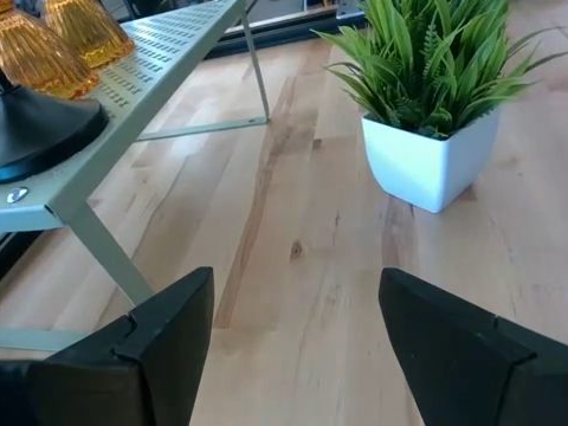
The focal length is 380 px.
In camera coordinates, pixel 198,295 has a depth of 9 centimeters.
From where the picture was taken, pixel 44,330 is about 28 centimeters away.
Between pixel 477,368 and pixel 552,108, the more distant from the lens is pixel 552,108.
